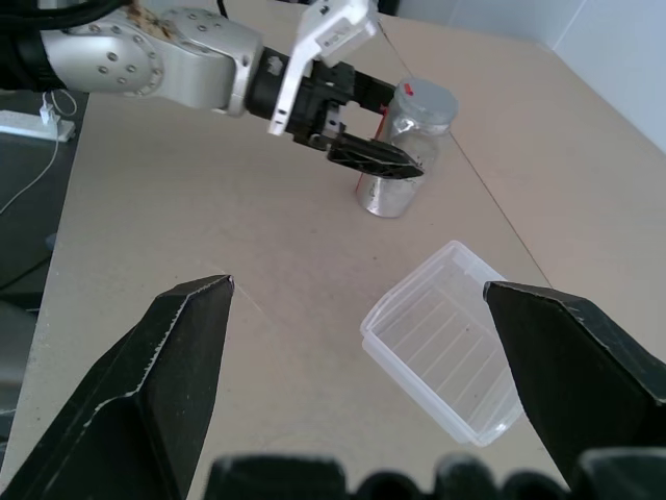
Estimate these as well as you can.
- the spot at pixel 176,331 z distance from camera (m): 0.069
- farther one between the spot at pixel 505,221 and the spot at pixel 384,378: spot at pixel 505,221
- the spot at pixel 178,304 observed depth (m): 0.074
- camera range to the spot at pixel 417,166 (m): 0.324
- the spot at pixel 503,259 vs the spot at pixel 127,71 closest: spot at pixel 127,71
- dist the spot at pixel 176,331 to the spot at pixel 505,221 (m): 0.416
